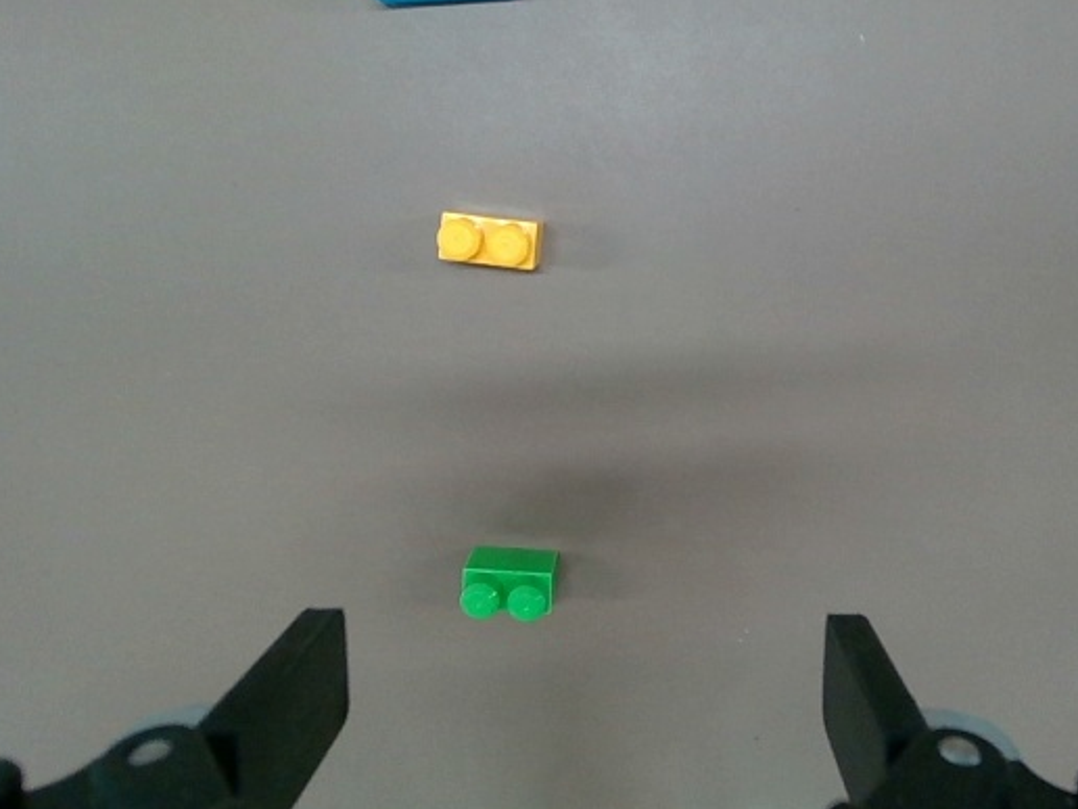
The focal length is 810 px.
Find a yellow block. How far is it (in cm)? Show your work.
Location: (471, 239)
Opposite edges: (437, 236), (539, 247)
Apparent size = √((539 − 437)² + (247 − 236)²) = 103 px
True size ≈ 6.6 cm
Distance from the camera = focal length × true size / apparent size = 810 × 6.6 / 103 = 51.9 cm
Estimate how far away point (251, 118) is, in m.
0.546
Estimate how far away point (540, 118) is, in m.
0.548
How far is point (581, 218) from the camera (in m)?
0.560
